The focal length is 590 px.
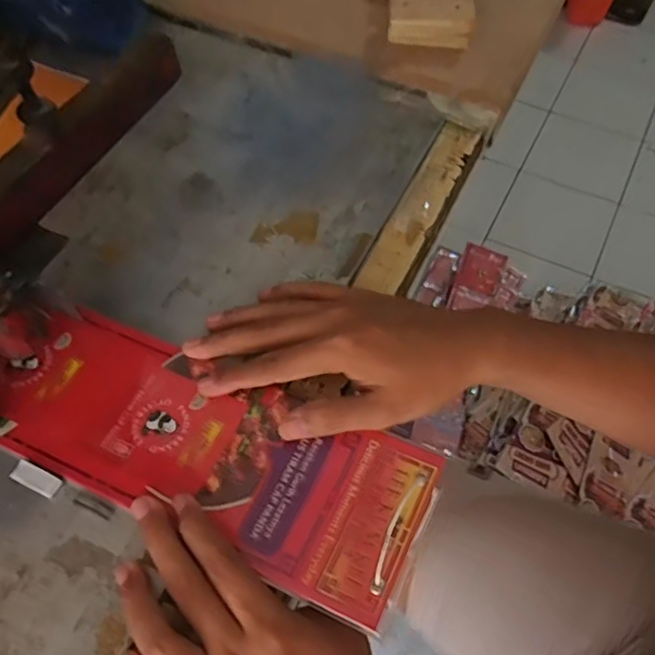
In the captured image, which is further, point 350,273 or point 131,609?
point 350,273

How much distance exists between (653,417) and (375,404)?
0.211 m

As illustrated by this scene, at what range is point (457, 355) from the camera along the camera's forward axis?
1.206 ft

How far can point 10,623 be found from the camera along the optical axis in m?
0.319

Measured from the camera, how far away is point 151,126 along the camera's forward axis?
0.546 m

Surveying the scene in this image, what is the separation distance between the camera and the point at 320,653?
11.93 inches

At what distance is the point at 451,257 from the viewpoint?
157.8 cm

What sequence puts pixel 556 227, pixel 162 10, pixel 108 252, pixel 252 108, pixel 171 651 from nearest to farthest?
pixel 171 651
pixel 108 252
pixel 252 108
pixel 162 10
pixel 556 227

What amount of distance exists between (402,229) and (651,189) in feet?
5.387

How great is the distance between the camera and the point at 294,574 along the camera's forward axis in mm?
321

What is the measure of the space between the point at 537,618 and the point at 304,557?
0.254 metres

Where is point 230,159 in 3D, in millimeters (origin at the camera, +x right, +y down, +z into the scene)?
(-81, -140, 513)

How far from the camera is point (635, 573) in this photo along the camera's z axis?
0.457 meters

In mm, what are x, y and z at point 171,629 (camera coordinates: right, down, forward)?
(-80, 154, 300)

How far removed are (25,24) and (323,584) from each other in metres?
0.571

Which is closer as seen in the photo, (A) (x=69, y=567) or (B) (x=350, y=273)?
(A) (x=69, y=567)

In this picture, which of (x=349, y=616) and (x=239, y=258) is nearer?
(x=349, y=616)

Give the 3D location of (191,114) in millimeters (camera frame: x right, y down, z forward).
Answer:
(-120, -188, 548)

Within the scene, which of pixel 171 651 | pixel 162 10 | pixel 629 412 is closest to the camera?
pixel 171 651

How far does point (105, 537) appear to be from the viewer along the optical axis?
342 millimetres

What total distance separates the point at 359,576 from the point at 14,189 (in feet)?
1.042

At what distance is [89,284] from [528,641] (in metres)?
0.444

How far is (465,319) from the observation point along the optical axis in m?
0.391
